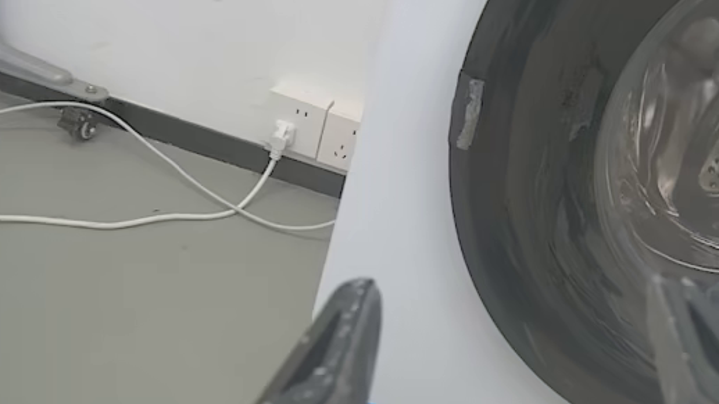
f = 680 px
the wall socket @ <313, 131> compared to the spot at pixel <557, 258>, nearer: the spot at pixel <557, 258>
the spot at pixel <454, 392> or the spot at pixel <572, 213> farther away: the spot at pixel <454, 392>
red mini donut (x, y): not in view
